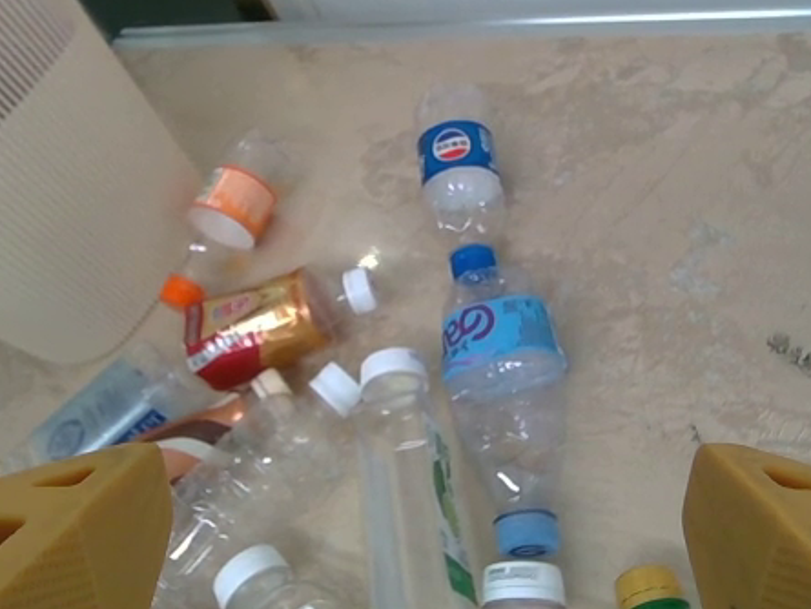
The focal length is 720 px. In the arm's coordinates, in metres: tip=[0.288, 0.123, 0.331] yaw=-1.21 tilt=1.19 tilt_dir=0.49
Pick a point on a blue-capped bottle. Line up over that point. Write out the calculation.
Blue-capped bottle: pixel (500, 369)
Spot straight below the gripper: below the image
Error right in the image ~ -0.045 m
Error up in the image ~ 0.162 m
Image right, in the arm's axes = (cos(yaw), sin(yaw)) = (cos(-1.21), sin(-1.21)) = (0.353, -0.936)
Image up, in the arm's axes = (-sin(yaw), cos(yaw)) = (0.936, 0.353)
Move = error right * image right + error up * image up = -0.045 * (0.353, -0.936) + 0.162 * (0.936, 0.353) = (0.136, 0.099) m
New position = tip + move = (0.288, 0.123) + (0.136, 0.099) = (0.424, 0.222) m
Length of the move = sqrt(0.136**2 + 0.099**2) = 0.168 m
Lined up before moving (within 0.02 m)? 0.168 >= 0.02, so no
